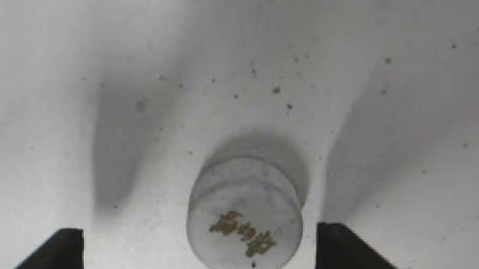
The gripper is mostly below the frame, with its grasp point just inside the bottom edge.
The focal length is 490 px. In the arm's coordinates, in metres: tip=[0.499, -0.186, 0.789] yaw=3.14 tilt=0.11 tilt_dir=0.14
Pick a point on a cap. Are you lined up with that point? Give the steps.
Cap: pixel (243, 218)
Spot straight below the gripper: (201, 262)
Gap right in the image ≈ 0.010 m
Gap up in the image ≈ 0.015 m
Image right, in the arm's axes = (cos(yaw), sin(yaw)) = (cos(3.14), sin(3.14)) = (-1.000, 0.002)
Image up, in the arm's axes = (-sin(yaw), cos(yaw)) = (-0.002, -1.000)
Move = gap right × image right + gap up × image up = 0.010 × (-1.000, 0.002) + 0.015 × (-0.002, -1.000) = (-0.010, -0.015) m
Target = tip + move = (0.499, -0.186) + (-0.010, -0.015) = (0.489, -0.201) m
Distance to move = √((-0.010)² + (-0.015)²) = 0.018 m
Lined up (within 0.02 m)? 0.018 < 0.02, so yes
